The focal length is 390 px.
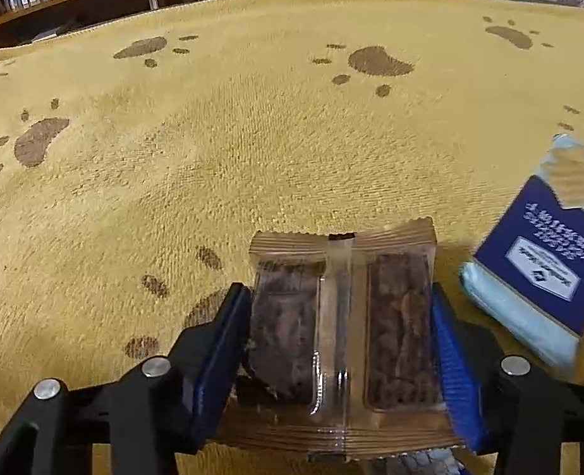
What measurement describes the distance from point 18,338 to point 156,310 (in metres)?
0.07

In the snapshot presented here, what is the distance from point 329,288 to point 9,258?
15.0cm

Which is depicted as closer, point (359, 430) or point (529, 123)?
point (359, 430)

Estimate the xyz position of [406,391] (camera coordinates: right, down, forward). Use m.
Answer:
(0.029, 0.041, 0.094)

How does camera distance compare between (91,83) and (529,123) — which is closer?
(529,123)

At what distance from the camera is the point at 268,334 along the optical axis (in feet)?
0.35

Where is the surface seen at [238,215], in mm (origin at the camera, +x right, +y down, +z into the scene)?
(-23, -9, 163)

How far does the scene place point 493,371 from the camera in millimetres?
74

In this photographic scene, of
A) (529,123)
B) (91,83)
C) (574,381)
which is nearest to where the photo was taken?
(574,381)

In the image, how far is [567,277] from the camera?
0.12m

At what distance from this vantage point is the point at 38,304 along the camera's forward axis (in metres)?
0.14

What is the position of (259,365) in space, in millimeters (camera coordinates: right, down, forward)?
(-9, 35, 103)

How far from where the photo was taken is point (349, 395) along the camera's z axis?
0.10m

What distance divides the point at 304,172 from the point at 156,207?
2.72 inches

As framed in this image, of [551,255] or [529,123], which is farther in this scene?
[529,123]

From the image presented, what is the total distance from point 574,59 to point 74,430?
1.283ft

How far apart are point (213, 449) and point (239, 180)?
0.11m

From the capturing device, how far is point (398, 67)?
0.748 ft

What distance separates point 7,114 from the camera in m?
0.21

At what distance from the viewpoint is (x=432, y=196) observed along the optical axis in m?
0.17

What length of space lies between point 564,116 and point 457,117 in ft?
0.27

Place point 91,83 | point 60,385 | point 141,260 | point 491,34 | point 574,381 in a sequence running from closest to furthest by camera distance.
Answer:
point 60,385 < point 574,381 < point 141,260 < point 91,83 < point 491,34

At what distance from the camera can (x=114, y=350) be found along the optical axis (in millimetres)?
129
